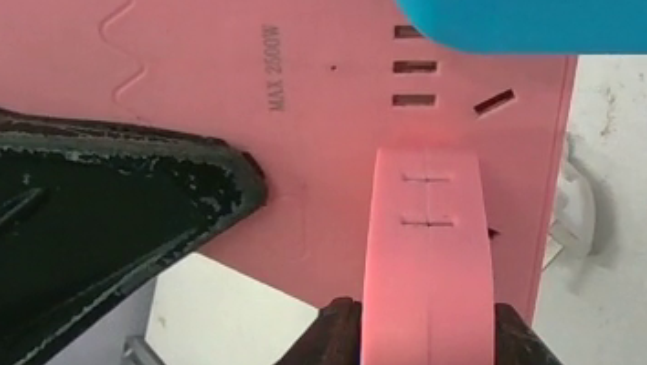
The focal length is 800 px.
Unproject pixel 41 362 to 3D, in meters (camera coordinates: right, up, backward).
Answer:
(-0.051, -0.033, -0.152)

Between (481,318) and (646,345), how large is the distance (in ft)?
0.663

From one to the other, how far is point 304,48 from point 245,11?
0.036 feet

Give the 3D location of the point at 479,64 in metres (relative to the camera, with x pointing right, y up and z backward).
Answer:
(0.027, 0.020, -0.133)

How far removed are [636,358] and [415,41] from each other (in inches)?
7.53

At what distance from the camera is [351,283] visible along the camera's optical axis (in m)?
0.159

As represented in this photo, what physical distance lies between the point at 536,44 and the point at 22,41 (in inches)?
3.16

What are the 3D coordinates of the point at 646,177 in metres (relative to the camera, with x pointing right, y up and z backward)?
(0.120, 0.002, -0.281)

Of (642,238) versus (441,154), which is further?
(642,238)

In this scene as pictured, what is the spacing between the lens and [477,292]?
0.325 ft

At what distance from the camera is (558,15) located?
0.111 metres

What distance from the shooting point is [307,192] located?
0.149 metres

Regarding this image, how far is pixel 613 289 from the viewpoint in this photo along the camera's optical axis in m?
0.286

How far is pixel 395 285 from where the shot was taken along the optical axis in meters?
0.101

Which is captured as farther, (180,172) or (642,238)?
(642,238)

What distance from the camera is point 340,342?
0.116 meters

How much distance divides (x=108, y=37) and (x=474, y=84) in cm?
6.0

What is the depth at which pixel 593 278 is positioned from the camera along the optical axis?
0.969 ft

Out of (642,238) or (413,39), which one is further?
(642,238)

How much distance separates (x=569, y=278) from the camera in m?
0.306

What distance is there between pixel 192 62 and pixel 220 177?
0.020 meters
